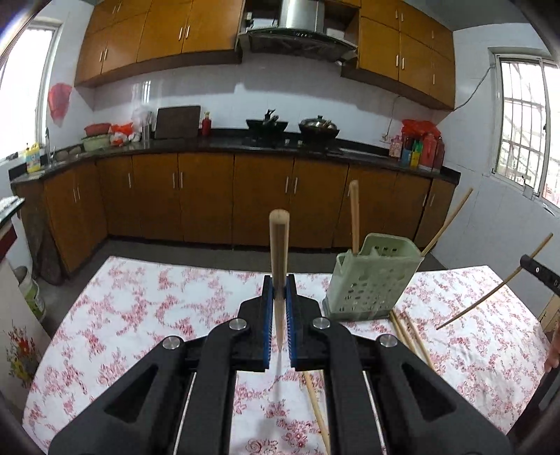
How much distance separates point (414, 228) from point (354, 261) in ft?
5.69

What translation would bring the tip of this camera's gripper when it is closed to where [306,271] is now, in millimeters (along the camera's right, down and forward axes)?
(185, 265, 1320)

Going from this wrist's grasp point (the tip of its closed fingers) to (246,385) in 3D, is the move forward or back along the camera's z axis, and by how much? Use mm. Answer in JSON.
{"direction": "forward", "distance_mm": 90}

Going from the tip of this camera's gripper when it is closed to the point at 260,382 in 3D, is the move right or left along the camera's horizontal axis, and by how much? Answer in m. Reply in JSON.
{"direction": "left", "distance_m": 0.025}

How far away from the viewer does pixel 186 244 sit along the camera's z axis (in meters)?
1.58

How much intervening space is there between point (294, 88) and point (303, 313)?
193.3 cm

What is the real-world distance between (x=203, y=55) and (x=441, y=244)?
265.2 cm

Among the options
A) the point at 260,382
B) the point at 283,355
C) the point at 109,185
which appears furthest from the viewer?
the point at 109,185

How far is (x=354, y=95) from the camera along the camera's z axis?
1616 mm

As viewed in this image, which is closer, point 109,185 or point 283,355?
point 283,355

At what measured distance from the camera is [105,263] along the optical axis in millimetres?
369

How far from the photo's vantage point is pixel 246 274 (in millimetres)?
423

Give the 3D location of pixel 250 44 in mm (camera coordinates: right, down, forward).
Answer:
(-226, -1415, 1209)

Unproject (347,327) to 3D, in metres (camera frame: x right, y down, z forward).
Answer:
(0.115, 0.168, 0.325)

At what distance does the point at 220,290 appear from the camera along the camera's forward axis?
1.214 feet

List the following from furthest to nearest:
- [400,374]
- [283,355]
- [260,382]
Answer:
[283,355] > [260,382] > [400,374]

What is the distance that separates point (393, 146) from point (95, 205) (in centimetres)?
265.5

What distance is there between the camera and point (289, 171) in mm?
1347

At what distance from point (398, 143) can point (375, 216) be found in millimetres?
850

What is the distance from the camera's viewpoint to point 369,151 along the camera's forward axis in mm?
1845

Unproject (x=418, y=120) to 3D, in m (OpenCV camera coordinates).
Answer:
(1.466, -1.128, 1.715)

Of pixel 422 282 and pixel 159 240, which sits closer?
pixel 422 282

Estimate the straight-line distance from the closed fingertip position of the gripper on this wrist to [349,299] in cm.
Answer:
22.7

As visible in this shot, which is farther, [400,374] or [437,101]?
[437,101]

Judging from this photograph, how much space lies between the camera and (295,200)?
1.44 m

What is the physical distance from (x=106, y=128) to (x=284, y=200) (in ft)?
5.81

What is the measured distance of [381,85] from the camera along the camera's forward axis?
149.1 centimetres
